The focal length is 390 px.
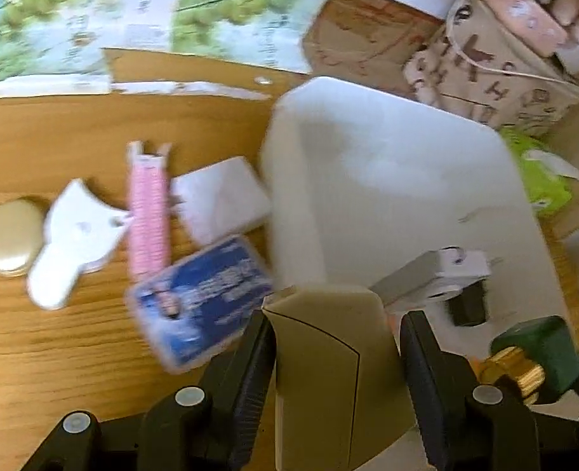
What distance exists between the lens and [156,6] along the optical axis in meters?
0.33

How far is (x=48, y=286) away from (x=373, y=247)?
0.860 feet

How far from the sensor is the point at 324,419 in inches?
4.03

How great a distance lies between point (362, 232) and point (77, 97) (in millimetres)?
284

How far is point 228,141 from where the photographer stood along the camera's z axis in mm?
334

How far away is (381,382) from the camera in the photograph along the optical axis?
0.340 feet

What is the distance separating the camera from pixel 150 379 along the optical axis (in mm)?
228

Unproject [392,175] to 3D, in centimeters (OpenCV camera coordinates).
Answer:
(10.5, -6.2, 38.9)

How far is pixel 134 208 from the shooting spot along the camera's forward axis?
25.2 centimetres

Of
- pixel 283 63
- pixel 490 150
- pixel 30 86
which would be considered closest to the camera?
pixel 30 86

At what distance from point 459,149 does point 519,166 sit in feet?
0.32

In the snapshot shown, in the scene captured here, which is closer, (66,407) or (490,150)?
(66,407)

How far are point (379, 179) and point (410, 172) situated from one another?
4.6 centimetres

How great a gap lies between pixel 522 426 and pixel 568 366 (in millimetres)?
107

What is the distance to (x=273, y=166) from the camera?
286 mm

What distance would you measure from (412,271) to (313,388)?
0.17 m

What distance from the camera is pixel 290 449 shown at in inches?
4.03

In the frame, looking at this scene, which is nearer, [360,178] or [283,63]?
[360,178]

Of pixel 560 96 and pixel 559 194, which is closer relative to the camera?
pixel 560 96

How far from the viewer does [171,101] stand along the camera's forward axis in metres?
0.33

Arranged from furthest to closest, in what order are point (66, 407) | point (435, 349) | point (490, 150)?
point (490, 150) > point (66, 407) > point (435, 349)

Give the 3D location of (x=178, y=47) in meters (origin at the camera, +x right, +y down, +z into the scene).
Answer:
(-0.120, -0.190, 0.359)

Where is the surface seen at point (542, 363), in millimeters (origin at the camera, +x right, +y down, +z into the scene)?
(105, 56, 133)
